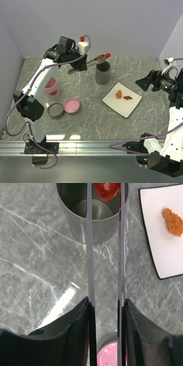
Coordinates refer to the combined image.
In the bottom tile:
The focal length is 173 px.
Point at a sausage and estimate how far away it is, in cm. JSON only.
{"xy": [105, 185], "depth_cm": 16.1}
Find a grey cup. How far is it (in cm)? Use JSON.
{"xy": [81, 219], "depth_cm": 24.2}
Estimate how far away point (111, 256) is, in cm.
40.0
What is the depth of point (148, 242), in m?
0.397
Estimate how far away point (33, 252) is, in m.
0.374
